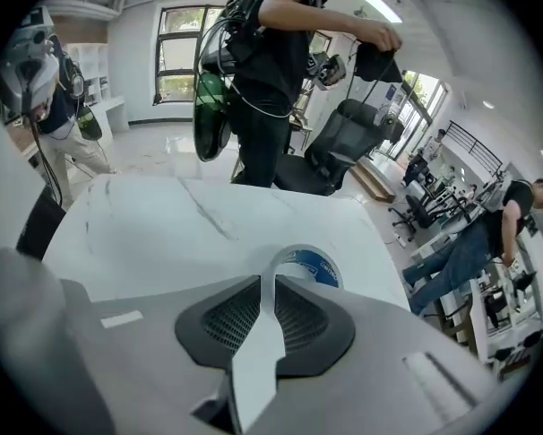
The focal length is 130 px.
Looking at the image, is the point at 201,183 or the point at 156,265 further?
the point at 201,183

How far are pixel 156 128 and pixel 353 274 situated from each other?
379.9cm

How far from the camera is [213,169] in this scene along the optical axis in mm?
1620

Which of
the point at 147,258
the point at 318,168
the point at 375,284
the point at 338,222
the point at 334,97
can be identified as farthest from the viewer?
the point at 334,97

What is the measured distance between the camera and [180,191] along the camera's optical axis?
21.7cm

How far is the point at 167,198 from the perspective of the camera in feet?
0.657

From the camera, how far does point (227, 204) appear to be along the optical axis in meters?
0.226

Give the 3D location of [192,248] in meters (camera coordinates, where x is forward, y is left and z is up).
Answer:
(0.166, 0.107, -0.043)

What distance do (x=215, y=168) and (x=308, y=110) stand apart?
268.3 centimetres

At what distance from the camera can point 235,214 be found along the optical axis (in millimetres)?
218

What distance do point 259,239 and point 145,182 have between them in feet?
0.832

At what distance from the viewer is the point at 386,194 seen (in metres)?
2.006

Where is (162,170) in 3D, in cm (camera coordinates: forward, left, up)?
(139.1, 139.3, 58.5)

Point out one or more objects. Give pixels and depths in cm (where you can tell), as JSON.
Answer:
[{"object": "roll", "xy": [317, 266], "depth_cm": 17.2}, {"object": "black office chair", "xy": [335, 152]}]

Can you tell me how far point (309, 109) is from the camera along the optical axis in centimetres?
261.2

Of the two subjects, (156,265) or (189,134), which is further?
(189,134)

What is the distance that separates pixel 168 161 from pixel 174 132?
117.0cm

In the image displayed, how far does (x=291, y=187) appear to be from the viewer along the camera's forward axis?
88.7 centimetres
